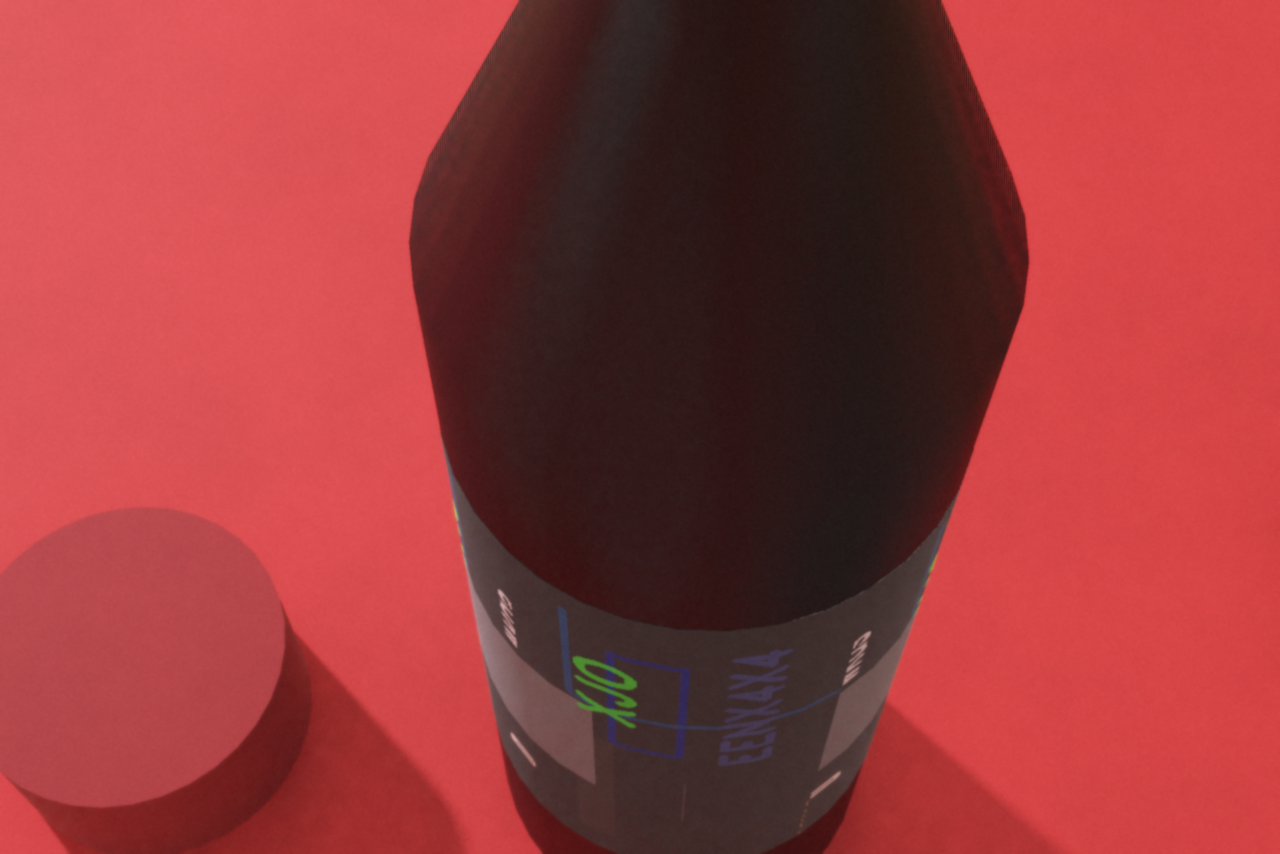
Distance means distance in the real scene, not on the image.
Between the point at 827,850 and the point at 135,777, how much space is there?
0.461 feet

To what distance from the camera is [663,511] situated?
20.0cm

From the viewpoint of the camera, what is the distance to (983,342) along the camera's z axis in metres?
0.20

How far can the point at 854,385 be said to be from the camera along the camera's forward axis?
0.19 metres

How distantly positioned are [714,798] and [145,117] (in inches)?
10.42

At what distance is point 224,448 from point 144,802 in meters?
0.10

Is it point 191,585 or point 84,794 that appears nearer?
point 84,794

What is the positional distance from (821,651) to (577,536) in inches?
1.87

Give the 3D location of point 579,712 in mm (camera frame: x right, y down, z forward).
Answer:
(-9, 44, 268)

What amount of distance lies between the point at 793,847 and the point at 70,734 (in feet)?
0.47

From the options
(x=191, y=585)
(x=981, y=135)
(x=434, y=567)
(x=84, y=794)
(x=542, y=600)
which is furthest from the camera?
(x=434, y=567)

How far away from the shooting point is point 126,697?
0.35m

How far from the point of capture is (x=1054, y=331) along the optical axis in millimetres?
430

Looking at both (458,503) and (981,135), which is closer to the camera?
(981,135)

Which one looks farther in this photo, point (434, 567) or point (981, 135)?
point (434, 567)

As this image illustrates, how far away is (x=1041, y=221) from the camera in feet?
1.46

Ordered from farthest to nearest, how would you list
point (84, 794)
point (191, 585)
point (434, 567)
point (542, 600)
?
1. point (434, 567)
2. point (191, 585)
3. point (84, 794)
4. point (542, 600)

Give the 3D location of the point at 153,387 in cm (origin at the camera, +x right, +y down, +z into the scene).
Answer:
(-11.6, -0.9, 42.1)

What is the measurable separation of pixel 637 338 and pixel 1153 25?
340 mm

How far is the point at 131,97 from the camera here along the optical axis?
1.525 feet

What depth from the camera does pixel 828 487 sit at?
0.20 metres

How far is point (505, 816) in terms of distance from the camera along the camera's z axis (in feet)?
1.21

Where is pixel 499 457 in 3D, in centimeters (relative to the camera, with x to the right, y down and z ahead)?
(-1.7, 0.4, 21.0)
